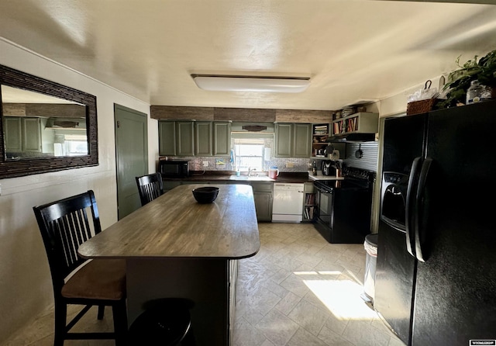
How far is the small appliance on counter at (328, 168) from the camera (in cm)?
437.9
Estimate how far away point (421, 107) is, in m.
1.548
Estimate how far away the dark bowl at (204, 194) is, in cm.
197.6
